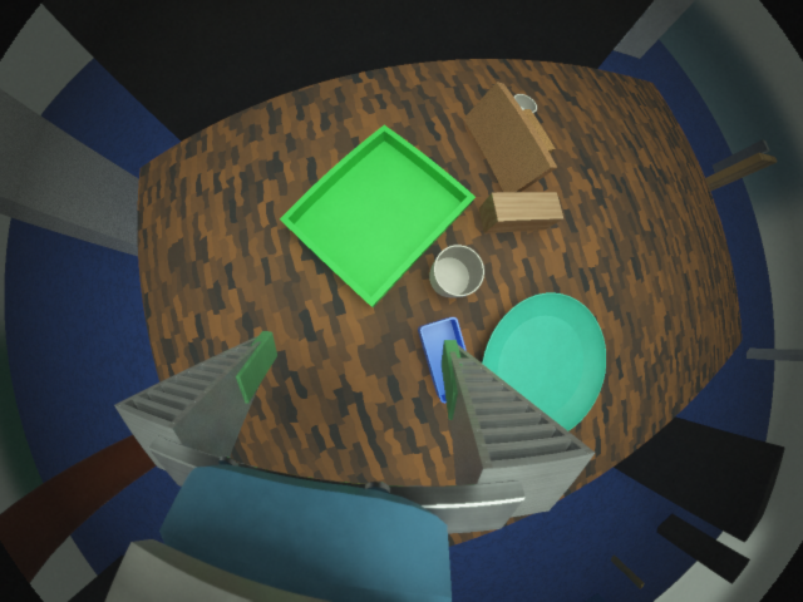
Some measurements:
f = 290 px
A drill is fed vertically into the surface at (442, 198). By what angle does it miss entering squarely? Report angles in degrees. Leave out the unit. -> 1
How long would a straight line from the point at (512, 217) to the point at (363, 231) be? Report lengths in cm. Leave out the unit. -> 16.6
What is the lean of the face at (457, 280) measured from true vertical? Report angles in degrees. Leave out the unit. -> 90
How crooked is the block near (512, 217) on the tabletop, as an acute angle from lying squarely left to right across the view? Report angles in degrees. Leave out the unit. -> 8
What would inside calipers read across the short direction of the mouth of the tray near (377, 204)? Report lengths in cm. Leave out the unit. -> 12.9
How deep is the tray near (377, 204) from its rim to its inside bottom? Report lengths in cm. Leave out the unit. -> 2.2
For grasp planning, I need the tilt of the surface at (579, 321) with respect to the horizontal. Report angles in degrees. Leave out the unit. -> 32
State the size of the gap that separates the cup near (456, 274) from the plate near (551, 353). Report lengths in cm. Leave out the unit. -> 4.7
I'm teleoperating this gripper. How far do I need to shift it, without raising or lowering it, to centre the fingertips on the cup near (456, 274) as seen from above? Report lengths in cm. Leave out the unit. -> 10.5
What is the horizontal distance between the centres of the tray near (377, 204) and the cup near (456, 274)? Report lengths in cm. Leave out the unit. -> 11.1
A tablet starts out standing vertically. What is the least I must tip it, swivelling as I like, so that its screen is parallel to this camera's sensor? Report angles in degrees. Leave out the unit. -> 85
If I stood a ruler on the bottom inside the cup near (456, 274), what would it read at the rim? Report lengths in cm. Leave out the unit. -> 4.5
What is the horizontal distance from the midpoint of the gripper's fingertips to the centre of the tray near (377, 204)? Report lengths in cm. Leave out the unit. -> 13.7
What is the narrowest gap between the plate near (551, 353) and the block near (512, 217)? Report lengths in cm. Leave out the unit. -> 8.1
